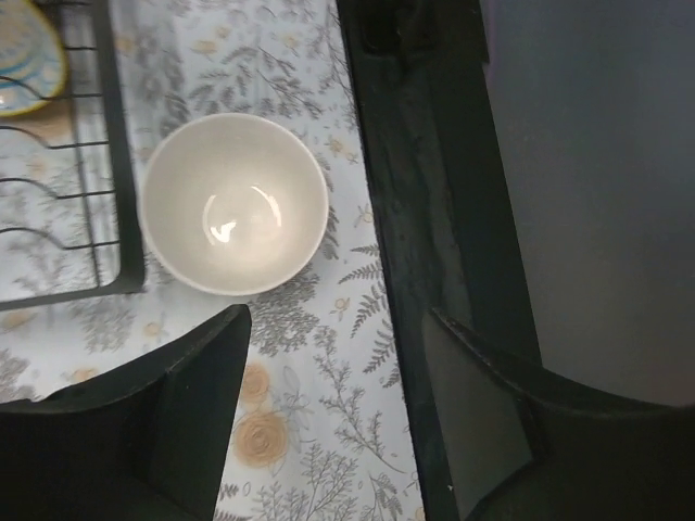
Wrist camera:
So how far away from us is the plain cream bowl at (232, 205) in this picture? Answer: 328 millimeters
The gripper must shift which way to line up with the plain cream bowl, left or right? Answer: left
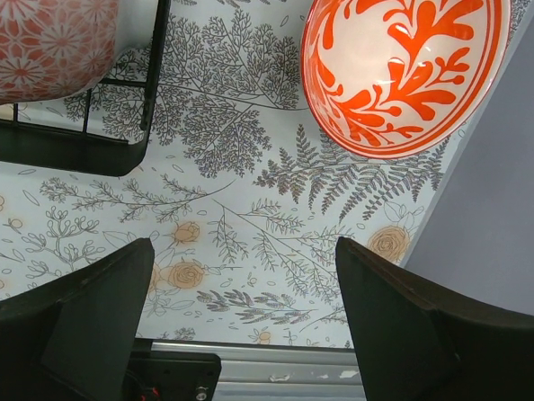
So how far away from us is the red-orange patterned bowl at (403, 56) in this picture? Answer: 222 millimeters
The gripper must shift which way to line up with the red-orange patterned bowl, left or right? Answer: right
